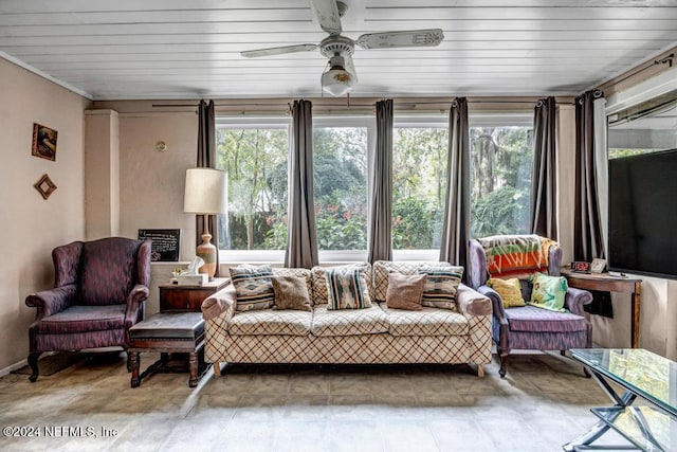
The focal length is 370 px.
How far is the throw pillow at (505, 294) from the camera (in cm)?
346.3
